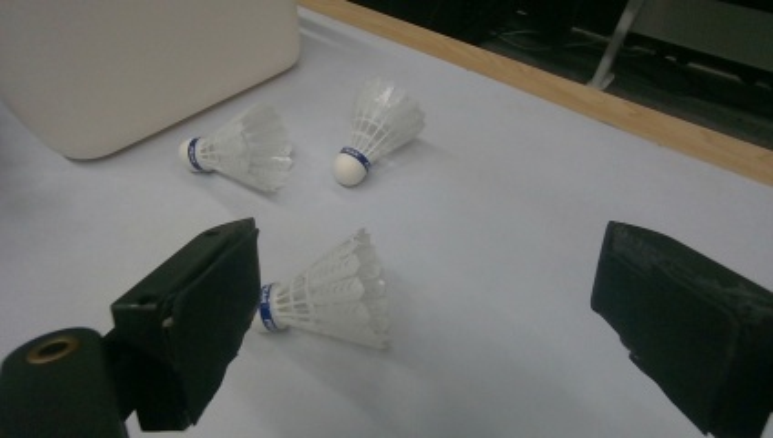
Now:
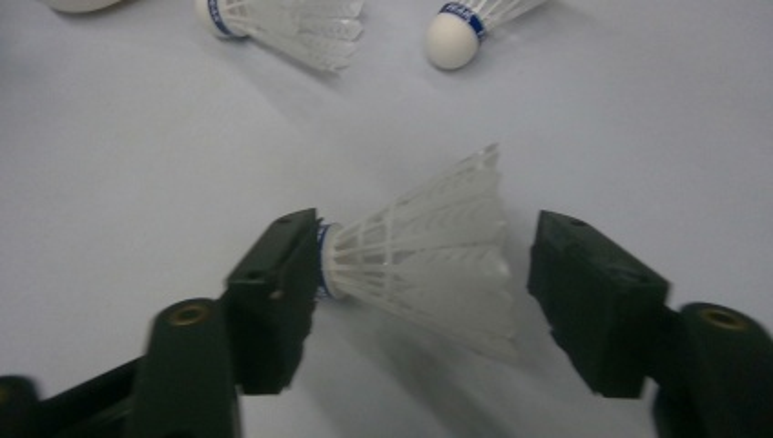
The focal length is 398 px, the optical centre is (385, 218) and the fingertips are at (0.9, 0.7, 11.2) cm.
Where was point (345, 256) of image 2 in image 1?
[282, 298]
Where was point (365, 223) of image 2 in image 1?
[294, 279]
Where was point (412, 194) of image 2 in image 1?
[320, 259]
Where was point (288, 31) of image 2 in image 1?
[243, 168]
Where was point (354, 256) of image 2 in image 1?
[288, 298]
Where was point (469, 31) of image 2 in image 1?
[358, 163]
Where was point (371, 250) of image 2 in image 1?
[297, 292]
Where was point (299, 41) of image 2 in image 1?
[250, 172]
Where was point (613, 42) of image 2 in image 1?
[453, 163]
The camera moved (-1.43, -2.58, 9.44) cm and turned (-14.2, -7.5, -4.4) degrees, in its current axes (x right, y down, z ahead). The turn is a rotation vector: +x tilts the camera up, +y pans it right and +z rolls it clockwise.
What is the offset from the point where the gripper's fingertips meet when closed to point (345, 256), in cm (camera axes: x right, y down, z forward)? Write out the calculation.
In image 1: (282, 298)
Lens distortion: small
Corrected for the turn = (282, 298) rotated by (14.2, 7.5, 4.4) degrees = (336, 192)
Shift in y = 192 - 256 = -64 px
Pixels from centre = 192 - 218 = -26 px
Depth = (focal length × move down - pixels from centre × move ahead) / shift = (398 × (-2.58) - (-26) × 9.44) / (-64) = (-1026.84 - (-245.44)) / (-64) = -781.4 / (-64) = 12.2 cm
Right of the camera = (x - centre x) × depth / focal length = (345 - 385) × 12.2 / 398 = -1.2 cm
Down from the camera = (y - centre y) × depth / focal length = (256 - 218) × 12.2 / 398 = 1.2 cm
Offset = (right, down, depth) - fingertips = (-1.2, 1.2, 12.2) - (0.9, 0.7, 11.2) = (-2.1, 0.5, 1.0) cm
Between the fingers? maybe
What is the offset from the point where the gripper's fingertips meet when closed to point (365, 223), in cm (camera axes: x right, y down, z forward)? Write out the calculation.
In image 1: (294, 279)
Lens distortion: small
Corrected for the turn = (294, 279) rotated by (14.2, 7.5, 4.4) degrees = (348, 174)
Shift in y = 174 - 223 = -49 px
Pixels from centre = 174 - 218 = -44 px
Depth = (focal length × move down - pixels from centre × move ahead) / shift = (398 × (-2.58) - (-44) × 9.44) / (-49) = (-1026.84 - (-415.36)) / (-49) = -611.48 / (-49) = 12.5 cm
Right of the camera = (x - centre x) × depth / focal length = (365 - 385) × 12.5 / 398 = -0.6 cm
Down from the camera = (y - centre y) × depth / focal length = (223 - 218) × 12.5 / 398 = 0.2 cm
Offset = (right, down, depth) - fingertips = (-0.6, 0.2, 12.5) - (0.9, 0.7, 11.2) = (-1.5, -0.5, 1.3) cm
Between the fingers? maybe
